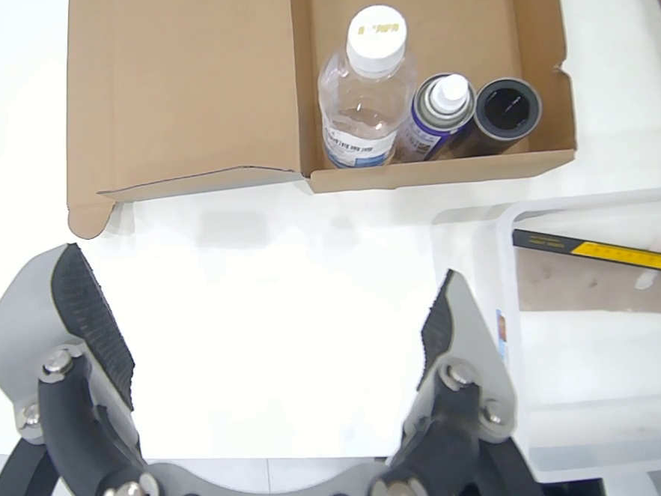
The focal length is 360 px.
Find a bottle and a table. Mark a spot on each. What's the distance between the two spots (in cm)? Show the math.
Bottle: pixel (364, 100), depth ≈ 22.0 cm
Table: pixel (245, 348), depth ≈ 38.1 cm
Gap across the image ≈ 21.2 cm
Depth gap = 38.1 − 22.0 = 16.1 cm
Distance = √(gap across the image² + depth gap²) = √(21.2² + 16.1²) = 26.6 cm
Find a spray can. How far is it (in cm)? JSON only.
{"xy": [442, 116], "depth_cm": 25.2}
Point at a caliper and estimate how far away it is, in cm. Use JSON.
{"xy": [647, 259], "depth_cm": 30.2}
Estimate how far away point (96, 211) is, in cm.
37.2
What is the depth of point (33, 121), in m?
0.431
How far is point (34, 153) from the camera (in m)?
0.431
